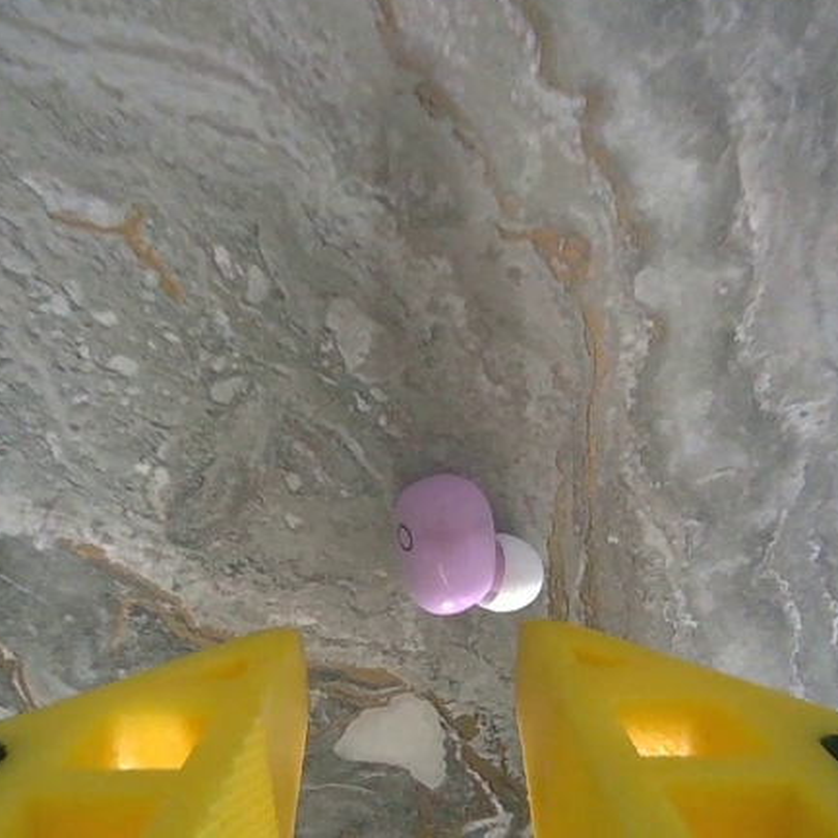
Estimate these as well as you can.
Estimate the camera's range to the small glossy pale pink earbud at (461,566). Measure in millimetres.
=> 113 millimetres
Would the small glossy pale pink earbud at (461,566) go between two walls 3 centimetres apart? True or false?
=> True
